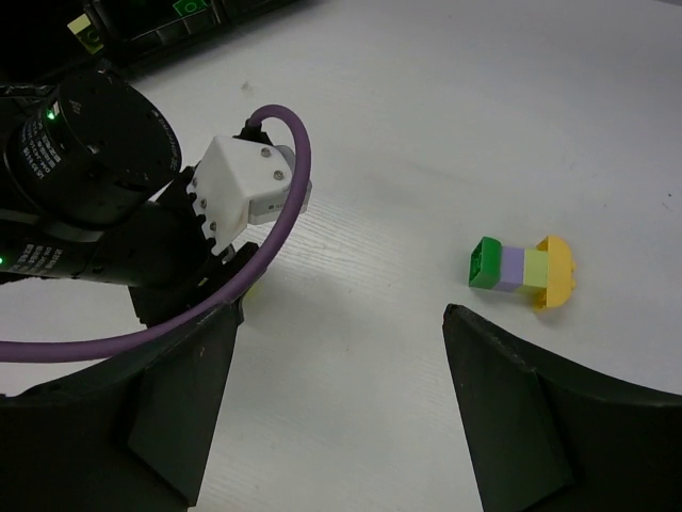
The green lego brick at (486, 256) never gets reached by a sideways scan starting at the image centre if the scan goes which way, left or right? Left.
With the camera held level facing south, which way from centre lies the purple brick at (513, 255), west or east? West.
